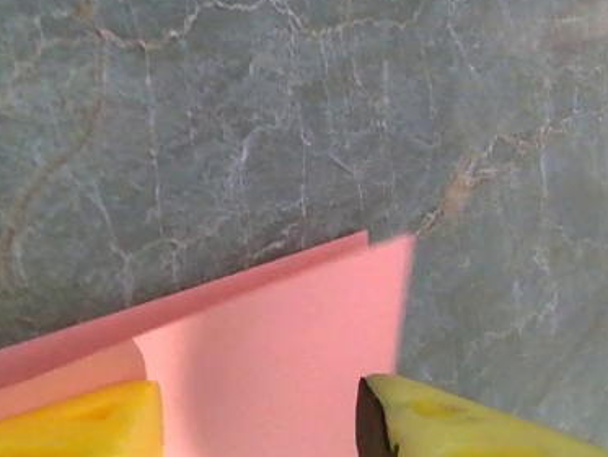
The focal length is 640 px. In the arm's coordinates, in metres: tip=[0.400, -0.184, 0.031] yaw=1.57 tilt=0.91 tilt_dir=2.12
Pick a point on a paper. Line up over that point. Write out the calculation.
Paper: pixel (258, 354)
Going straight down, the gripper lands at: (174, 383)
Error right in the image ≈ 0.020 m
Error up in the image ≈ 0.000 m
Image right, in the arm's axes = (cos(yaw), sin(yaw)) = (cos(1.57), sin(1.57)) = (0.001, 1.000)
Image up, in the arm's axes = (-sin(yaw), cos(yaw)) = (-1.000, 0.001)
Move = error right × image right + error up × image up = 0.020 × (0.001, 1.000) + 0.000 × (-1.000, 0.001) = (0.000, 0.020) m
Goal = tip + move = (0.400, -0.184) + (0.000, 0.020) = (0.400, -0.164) m
Length of the move = √(0.000² + 0.020²) = 0.02000 m
Lined up before the move (within 0.02 m)? 0.02000 ≥ 0.02, so no
